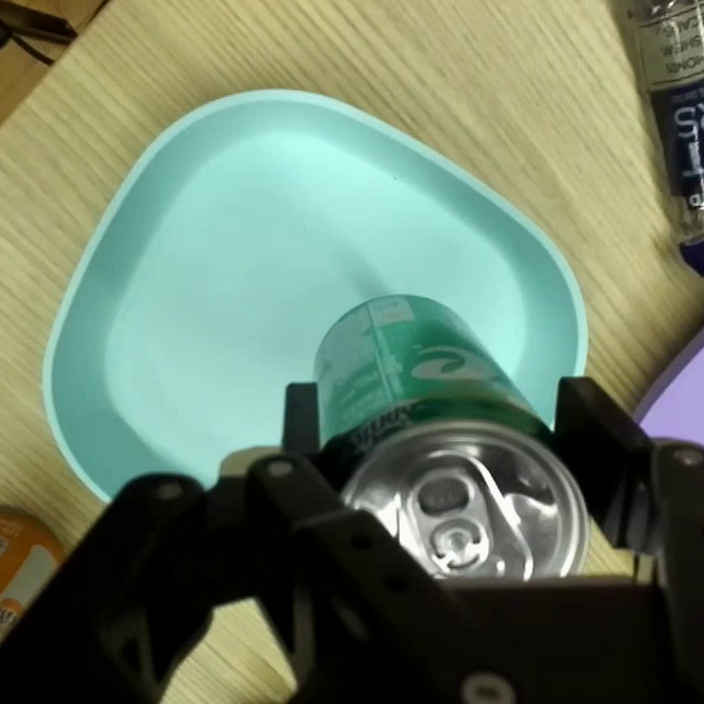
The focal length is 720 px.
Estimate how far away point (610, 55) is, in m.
0.260
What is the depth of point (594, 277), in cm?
28.6
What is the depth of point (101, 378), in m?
0.306
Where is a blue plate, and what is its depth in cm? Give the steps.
Position in the image: (287, 213)
Opposite edges: (57, 321), (538, 228)
Size in the image = sqrt((538 - 57)**2 + (321 - 228)**2) = 490 px
Physical size ~ 18.3 cm
Depth = focal length * physical size / size in the image = 720 * 18.3 / 490 = 26.9 cm
